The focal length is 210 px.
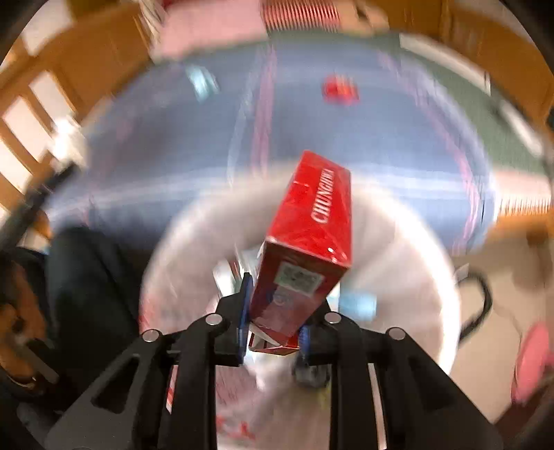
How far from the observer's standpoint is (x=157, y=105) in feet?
1.293

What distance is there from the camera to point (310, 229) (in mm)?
63

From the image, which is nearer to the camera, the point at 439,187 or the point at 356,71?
the point at 439,187

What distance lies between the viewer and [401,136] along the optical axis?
0.860 ft

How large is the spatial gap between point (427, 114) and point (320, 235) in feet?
1.349

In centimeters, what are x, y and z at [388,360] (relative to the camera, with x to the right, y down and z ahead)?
(4.1, 4.9, 5.7)

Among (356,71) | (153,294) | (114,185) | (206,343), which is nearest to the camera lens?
(206,343)

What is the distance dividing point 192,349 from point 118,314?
0.768ft

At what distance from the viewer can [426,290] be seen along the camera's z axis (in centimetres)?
12.9

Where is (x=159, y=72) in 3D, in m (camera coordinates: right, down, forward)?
(-0.407, -0.542, 0.528)

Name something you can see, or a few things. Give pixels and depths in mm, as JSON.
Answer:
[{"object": "red cardboard cigarette box", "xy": [307, 242], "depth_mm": 59}, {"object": "blurred white plastic bag", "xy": [398, 242], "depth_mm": 151}]

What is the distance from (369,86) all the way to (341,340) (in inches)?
17.57

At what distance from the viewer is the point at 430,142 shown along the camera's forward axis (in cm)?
25.3

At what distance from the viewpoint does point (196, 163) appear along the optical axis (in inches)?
10.95

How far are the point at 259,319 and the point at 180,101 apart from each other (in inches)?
18.53

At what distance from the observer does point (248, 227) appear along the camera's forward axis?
20.9cm

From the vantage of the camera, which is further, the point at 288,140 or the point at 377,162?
the point at 288,140

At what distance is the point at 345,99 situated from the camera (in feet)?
1.025
